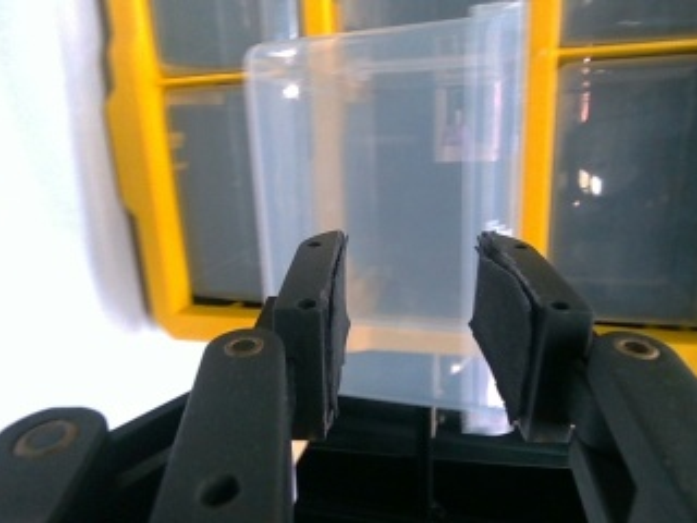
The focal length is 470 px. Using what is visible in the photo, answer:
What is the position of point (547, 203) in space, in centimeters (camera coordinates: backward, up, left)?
(-20.4, 2.5, -8.8)

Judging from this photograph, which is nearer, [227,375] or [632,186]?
[227,375]

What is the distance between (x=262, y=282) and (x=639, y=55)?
0.202m

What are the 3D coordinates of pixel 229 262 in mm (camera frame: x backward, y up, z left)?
(-257, -1, 63)

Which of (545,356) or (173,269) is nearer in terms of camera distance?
(545,356)

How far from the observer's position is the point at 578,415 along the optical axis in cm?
7.4

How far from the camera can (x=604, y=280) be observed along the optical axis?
214mm

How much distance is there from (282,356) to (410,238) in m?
0.151

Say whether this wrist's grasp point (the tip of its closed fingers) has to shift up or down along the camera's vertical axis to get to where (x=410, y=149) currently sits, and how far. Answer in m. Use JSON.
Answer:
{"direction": "up", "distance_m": 0.057}

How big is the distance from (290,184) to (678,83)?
17.1cm

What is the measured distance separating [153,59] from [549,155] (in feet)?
0.640

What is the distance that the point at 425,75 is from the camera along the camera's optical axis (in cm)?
19.1

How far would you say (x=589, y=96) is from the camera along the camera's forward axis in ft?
0.648

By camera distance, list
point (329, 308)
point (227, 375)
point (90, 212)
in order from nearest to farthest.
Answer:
point (227, 375) < point (329, 308) < point (90, 212)

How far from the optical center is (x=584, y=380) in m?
0.072

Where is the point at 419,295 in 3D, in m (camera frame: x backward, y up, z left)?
(-0.221, -0.016, -0.033)

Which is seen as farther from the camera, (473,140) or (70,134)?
(70,134)

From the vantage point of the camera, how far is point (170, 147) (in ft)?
0.817

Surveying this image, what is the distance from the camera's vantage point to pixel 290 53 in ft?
0.671

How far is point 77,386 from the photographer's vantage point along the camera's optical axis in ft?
0.765

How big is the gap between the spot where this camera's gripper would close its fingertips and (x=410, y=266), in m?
0.109

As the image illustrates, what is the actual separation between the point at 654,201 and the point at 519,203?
2.33 inches

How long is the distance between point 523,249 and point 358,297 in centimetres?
13.7

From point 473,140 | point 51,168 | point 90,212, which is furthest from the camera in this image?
point 90,212

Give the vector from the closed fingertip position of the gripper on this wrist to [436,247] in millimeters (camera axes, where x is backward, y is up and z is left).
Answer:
(-102, 15, -25)

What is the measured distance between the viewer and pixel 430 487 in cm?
116.5

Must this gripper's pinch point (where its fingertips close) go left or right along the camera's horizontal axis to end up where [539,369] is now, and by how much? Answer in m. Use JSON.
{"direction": "right", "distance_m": 0.018}
